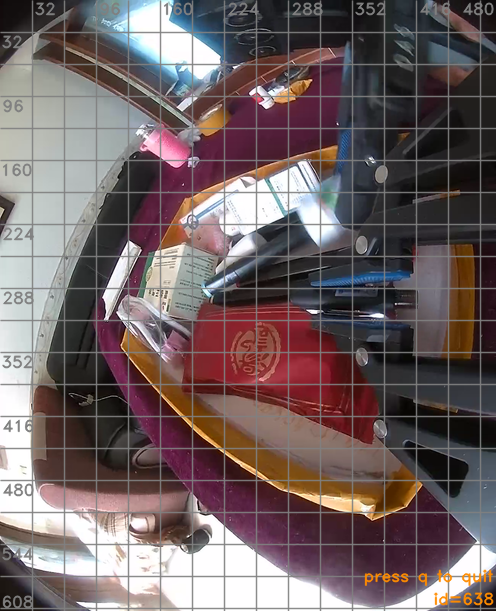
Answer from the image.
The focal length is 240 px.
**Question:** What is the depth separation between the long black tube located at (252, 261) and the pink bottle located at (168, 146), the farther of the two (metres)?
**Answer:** 0.343

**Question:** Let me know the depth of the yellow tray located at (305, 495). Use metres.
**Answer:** 0.077

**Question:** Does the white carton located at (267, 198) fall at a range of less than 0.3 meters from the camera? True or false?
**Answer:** True.

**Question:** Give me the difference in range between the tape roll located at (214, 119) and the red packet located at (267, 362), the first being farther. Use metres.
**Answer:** 0.366

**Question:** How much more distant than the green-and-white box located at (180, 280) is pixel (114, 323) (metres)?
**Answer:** 0.211

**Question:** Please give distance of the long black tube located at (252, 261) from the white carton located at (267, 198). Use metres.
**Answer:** 0.051

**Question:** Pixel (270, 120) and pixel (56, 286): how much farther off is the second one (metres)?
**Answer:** 0.839

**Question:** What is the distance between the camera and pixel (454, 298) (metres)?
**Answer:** 0.095

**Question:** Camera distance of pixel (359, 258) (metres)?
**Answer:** 0.080

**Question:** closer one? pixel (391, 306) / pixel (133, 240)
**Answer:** pixel (391, 306)

